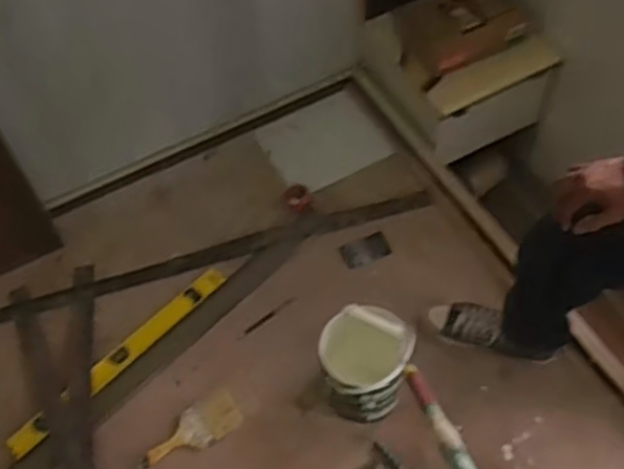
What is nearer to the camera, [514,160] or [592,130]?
[592,130]

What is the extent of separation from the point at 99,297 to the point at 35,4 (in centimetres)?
67.1

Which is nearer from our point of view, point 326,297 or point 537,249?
point 537,249

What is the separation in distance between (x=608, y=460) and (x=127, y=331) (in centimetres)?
107.2

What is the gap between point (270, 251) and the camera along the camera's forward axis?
5.731 feet

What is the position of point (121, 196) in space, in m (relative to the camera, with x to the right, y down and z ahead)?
(-0.493, -0.097, 1.825)

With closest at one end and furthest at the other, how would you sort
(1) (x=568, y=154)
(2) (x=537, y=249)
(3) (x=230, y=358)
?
(2) (x=537, y=249), (3) (x=230, y=358), (1) (x=568, y=154)

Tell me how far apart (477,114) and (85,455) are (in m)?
1.269

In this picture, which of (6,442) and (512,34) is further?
(512,34)

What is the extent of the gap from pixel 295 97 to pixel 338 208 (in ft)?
1.148

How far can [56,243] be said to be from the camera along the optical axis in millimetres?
1806

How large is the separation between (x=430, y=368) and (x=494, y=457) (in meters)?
0.227

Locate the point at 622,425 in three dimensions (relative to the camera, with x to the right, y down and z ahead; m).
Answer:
(0.631, 0.389, 1.463)

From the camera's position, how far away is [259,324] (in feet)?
5.377

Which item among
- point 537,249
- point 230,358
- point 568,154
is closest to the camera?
point 537,249

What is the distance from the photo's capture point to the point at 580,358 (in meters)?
1.547

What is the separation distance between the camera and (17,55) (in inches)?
56.36

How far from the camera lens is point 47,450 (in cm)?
149.9

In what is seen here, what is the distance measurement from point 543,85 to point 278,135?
28.27 inches

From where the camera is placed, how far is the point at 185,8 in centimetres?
163.3

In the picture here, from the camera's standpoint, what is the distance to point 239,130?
193.7cm

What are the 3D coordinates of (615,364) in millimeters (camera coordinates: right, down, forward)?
(637, 275, 1518)

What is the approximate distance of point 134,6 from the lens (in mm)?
1542
